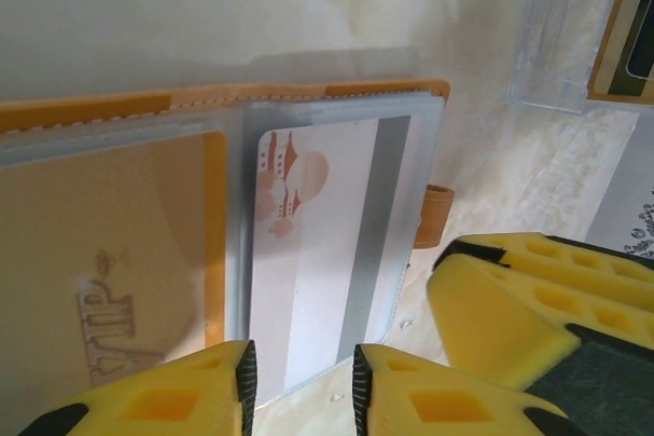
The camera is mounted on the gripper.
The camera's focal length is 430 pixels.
- Please tell me the depth of the yellow-orange card at (x=105, y=269) as seen from the camera.
- About 74 millimeters from the camera.
- From the jaws, how far left or right is the yellow-orange card at (x=105, y=269)?
- 36 millimeters left to line up with the yellow-orange card at (x=105, y=269).
- Find how much the yellow-orange card at (x=105, y=269) is above or below the end effector axis, per the wrist camera.
- It's 29 millimeters up.
